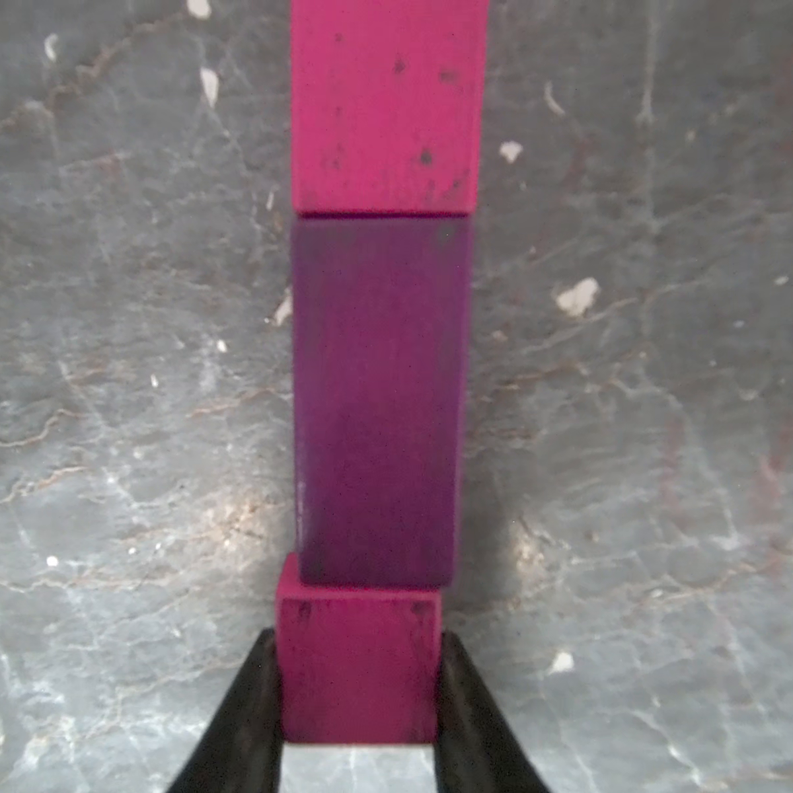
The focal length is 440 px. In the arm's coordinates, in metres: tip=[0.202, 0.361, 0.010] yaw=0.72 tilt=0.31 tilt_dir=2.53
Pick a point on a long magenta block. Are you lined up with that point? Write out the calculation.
Long magenta block: at (356, 640)
Spot straight below the gripper: (369, 650)
Gap right in the image ~ -0.001 m
Gap up in the image ~ 0.012 m
Image right, in the arm's axes = (cos(yaw), sin(yaw)) = (cos(0.72), sin(0.72)) = (0.752, 0.659)
Image up, in the arm's axes = (-sin(yaw), cos(yaw)) = (-0.659, 0.752)
Move = gap right * image right + gap up * image up = -0.001 * (0.752, 0.659) + 0.012 * (-0.659, 0.752) = (-0.009, 0.008) m
New position = tip + move = (0.202, 0.361) + (-0.009, 0.008) = (0.193, 0.369) m
Length of the move = sqrt((-0.009)**2 + 0.008**2) = 0.012 m
Lined up (within 0.02 m)? 0.012 < 0.02, so yes
